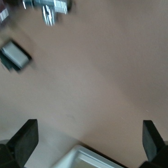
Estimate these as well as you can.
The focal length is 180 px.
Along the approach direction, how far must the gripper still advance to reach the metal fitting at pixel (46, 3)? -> 0.068m.
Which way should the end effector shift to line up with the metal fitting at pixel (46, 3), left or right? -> Left.
